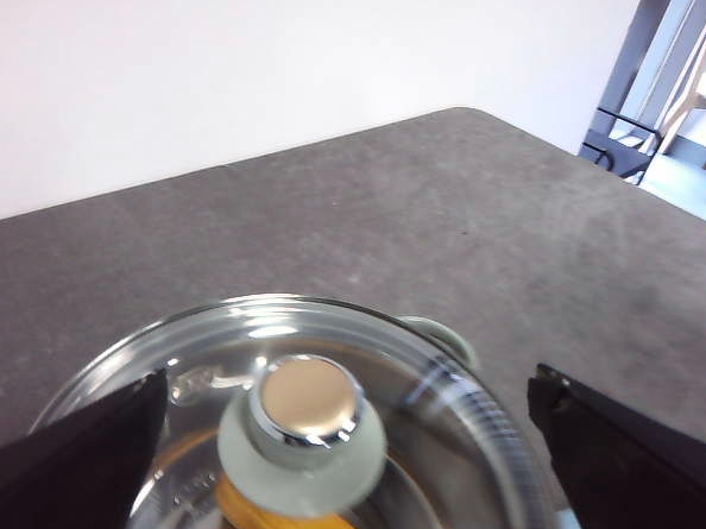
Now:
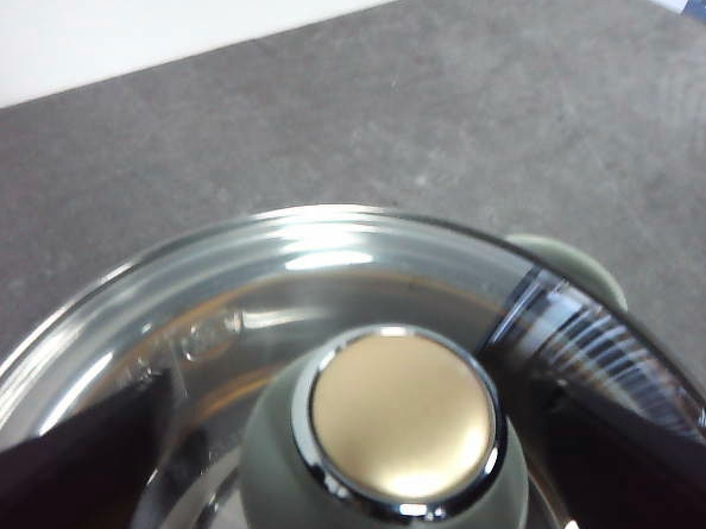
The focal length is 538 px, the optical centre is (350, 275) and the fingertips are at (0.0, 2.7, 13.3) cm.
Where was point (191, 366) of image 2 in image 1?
[175, 407]
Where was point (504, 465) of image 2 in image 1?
[362, 423]
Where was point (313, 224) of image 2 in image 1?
[266, 305]
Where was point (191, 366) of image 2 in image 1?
[175, 407]
